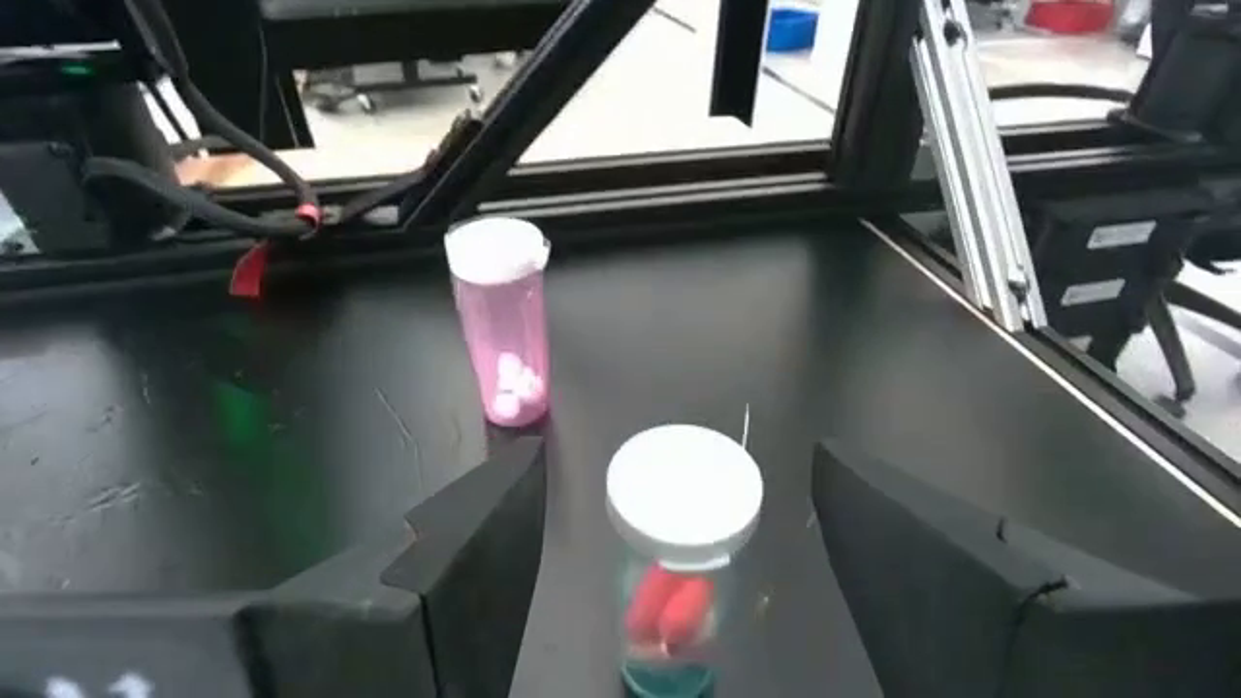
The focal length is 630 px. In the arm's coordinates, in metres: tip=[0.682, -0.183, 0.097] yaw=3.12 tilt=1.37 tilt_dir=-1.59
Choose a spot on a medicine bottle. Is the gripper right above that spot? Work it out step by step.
Medicine bottle: at (683, 472)
Going straight down, the gripper lands at: (684, 464)
Offset right in the image ~ 0.000 m
Offset up in the image ~ -0.003 m
Image right, in the arm's axes = (cos(yaw), sin(yaw)) = (cos(3.12), sin(3.12)) = (-1.000, 0.022)
Image up, in the arm's axes = (-sin(yaw), cos(yaw)) = (-0.022, -1.000)
Move = offset right * image right + offset up * image up = 0.000 * (-1.000, 0.022) + (-0.003) * (-0.022, -1.000) = (0.000, 0.003) m
New position = tip + move = (0.682, -0.183) + (0.000, 0.003) = (0.682, -0.180) m
Length of the move = sqrt(0.000**2 + 0.003**2) = 0.003 m
Lined up (within 0.02 m)? 0.003 < 0.02, so yes
